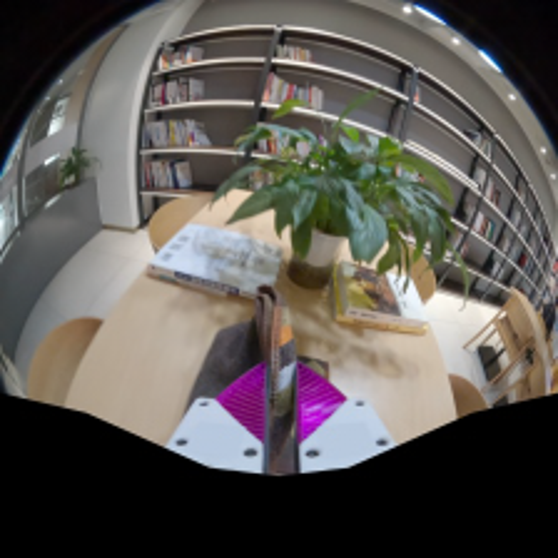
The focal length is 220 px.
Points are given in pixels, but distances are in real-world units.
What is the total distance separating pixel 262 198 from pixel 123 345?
32.8cm

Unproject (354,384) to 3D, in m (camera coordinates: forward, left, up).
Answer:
(0.300, -0.119, -0.168)

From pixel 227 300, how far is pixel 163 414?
0.773ft

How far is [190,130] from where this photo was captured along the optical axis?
1.348m

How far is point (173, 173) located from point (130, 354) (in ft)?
6.131

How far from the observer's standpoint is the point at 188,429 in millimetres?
70

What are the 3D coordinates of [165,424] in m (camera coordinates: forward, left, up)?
(0.201, 0.146, -0.188)

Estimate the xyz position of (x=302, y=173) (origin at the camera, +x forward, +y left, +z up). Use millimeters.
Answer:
(316, -37, 166)

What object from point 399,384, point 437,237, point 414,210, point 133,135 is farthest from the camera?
point 133,135

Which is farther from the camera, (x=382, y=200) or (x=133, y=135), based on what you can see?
(x=133, y=135)

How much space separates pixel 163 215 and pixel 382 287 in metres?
0.732

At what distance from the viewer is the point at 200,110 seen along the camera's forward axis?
1379mm

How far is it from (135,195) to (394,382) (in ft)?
7.440

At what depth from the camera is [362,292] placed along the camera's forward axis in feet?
1.370

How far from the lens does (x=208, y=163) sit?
67.20 inches

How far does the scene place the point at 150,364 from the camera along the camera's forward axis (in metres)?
0.262

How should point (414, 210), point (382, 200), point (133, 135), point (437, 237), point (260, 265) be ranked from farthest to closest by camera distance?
1. point (133, 135)
2. point (260, 265)
3. point (382, 200)
4. point (437, 237)
5. point (414, 210)

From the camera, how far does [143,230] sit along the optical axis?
1.881 metres

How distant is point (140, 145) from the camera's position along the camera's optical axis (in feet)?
4.403

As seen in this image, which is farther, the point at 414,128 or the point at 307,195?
the point at 414,128

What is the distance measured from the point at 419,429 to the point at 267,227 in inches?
25.12

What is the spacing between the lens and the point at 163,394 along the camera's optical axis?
0.233 m

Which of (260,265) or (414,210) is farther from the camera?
(260,265)
